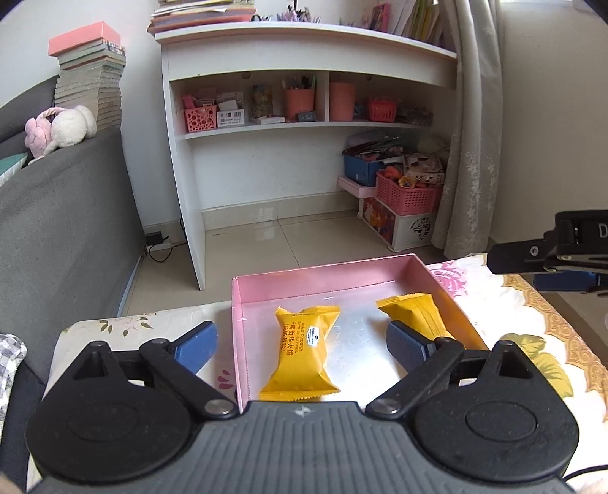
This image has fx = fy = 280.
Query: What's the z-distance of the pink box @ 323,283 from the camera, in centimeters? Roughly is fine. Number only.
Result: 37
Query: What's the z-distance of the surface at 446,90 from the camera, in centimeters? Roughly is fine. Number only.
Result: 83
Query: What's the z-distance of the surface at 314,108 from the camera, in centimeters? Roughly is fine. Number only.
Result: 92
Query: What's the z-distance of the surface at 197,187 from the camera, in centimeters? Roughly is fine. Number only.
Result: 105
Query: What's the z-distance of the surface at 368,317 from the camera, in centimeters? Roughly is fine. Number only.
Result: 34
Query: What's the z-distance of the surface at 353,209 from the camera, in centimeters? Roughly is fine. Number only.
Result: 132
